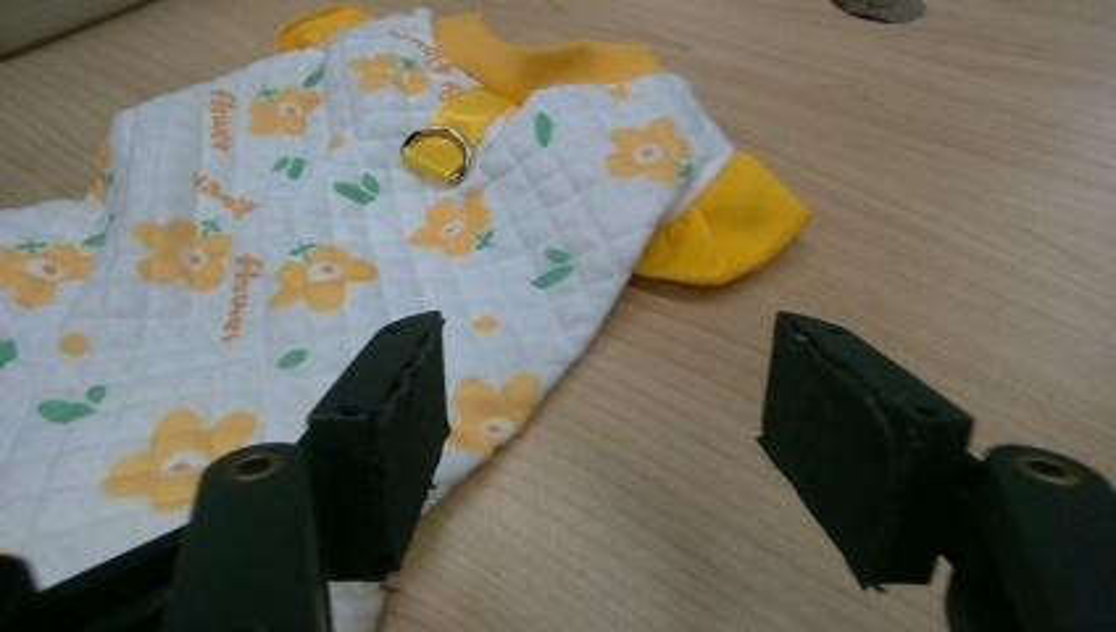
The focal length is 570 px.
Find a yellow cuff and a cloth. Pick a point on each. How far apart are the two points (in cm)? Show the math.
Yellow cuff: pixel (746, 217), depth ≈ 17.6 cm
Cloth: pixel (203, 285), depth ≈ 16.8 cm
Difference across the image ≈ 16.4 cm
Depth difference = 17.6 - 16.8 = 0.8 cm
Distance = √(difference across the image² + depth difference²) = √(16.4² + 0.8²) = 16.4 cm
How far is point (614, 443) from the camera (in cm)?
14.8
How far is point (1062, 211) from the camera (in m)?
0.20
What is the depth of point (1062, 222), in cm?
19.7
